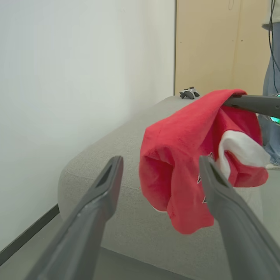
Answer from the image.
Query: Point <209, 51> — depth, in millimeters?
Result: Approx. 1844 mm.
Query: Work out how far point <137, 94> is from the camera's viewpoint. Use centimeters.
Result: Approx. 134 cm.
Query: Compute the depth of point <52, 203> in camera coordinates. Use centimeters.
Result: Approx. 82 cm.
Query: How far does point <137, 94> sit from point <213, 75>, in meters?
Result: Approx. 1.03 m.
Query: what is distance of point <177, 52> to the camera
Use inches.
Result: Approx. 78 in.
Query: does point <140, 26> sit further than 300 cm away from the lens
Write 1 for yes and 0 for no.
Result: 0
